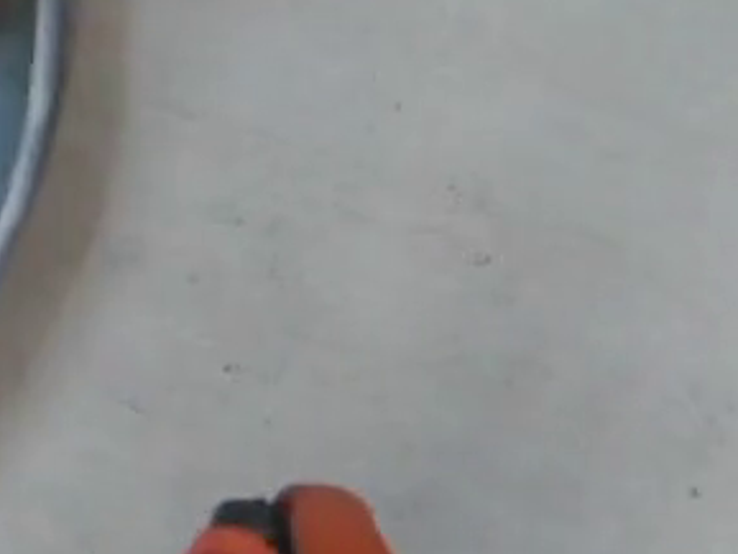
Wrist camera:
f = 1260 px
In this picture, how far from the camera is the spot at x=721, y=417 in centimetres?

24.2 centimetres.

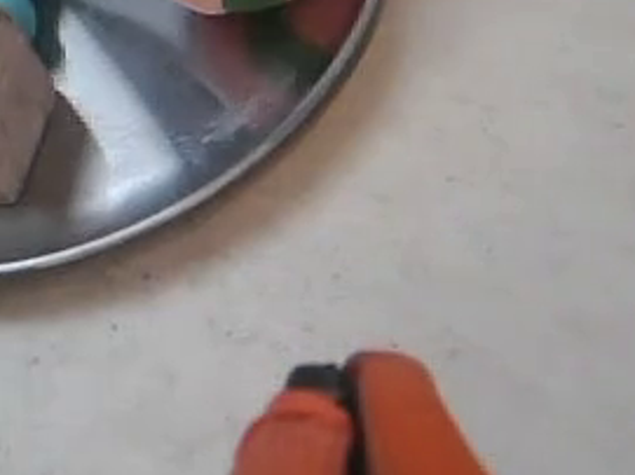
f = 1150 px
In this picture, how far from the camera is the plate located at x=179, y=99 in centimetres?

40.5 centimetres.

